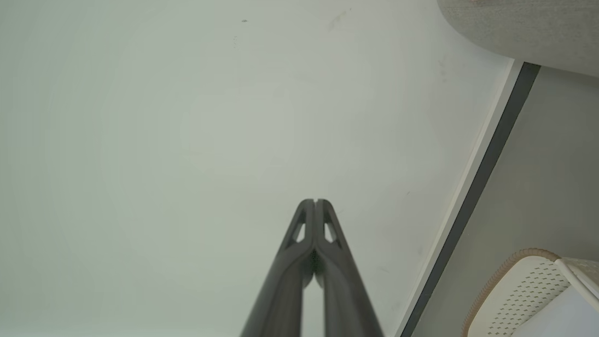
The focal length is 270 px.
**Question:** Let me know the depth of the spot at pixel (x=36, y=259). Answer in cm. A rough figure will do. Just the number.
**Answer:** 74

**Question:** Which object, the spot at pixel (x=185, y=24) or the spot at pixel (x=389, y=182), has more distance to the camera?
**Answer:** spot at pixel (x=389, y=182)

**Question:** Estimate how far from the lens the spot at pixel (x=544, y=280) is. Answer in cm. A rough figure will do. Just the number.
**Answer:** 38

